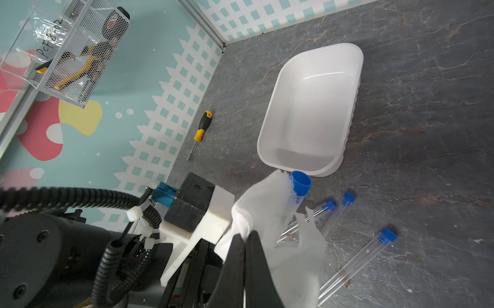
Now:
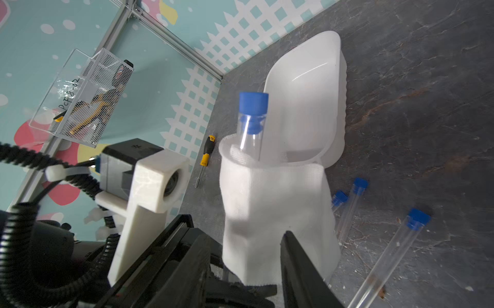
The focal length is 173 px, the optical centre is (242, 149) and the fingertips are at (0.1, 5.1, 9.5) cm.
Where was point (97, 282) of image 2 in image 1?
[144, 275]
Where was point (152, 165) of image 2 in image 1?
[219, 213]
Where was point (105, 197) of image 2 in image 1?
[169, 227]
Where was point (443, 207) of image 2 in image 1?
[408, 231]
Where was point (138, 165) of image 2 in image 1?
[207, 212]
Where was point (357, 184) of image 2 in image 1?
[346, 198]
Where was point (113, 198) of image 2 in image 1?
[176, 228]
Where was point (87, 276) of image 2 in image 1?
[138, 272]
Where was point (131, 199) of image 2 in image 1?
[195, 233]
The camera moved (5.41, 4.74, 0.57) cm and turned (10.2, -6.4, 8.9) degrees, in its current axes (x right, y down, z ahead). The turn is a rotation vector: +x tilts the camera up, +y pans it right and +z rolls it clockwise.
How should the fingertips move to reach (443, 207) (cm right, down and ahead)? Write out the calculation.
Match in image 1: (408, 231)
Lens distortion: small
Corrected for the turn = (408, 231) rotated by (-10.2, 6.4, -8.9) degrees = (488, 251)
Parallax in x = 488 − 443 = 45 px
Pixels from centre = 488 − 242 = 246 px
Depth = (focal length × move right − pixels from centre × move ahead) / parallax = (173 × 5.41 − 246 × 0.57) / 45 = (935.93 − 140.22) / 45 = 795.71 / 45 = 17.7 cm
Right of the camera ≈ 20.6 cm
Down from the camera ≈ 5.6 cm
Offset = (right, down, depth) − fingertips = (20.6, 5.6, 17.7) − (0.1, 5.1, 9.5) = (20.5, 0.5, 8.2) cm
Is that point where the fingertips would close? no
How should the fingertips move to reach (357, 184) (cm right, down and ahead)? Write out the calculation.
Match in image 1: (346, 198)
Lens distortion: small
Corrected for the turn = (346, 198) rotated by (-10.2, 6.4, -8.9) degrees = (393, 218)
Parallax in x = 393 − 357 = 36 px
Pixels from centre = 393 − 242 = 151 px
Depth = (focal length × move right − pixels from centre × move ahead) / parallax = (173 × 5.41 − 151 × 0.57) / 36 = (935.93 − 86.07) / 36 = 849.86 / 36 = 23.6 cm
Right of the camera ≈ 15.7 cm
Down from the camera ≈ 4.6 cm
Offset = (right, down, depth) − fingertips = (15.7, 4.6, 23.6) − (0.1, 5.1, 9.5) = (15.6, -0.5, 14.1) cm
Is that point where the fingertips would close? no
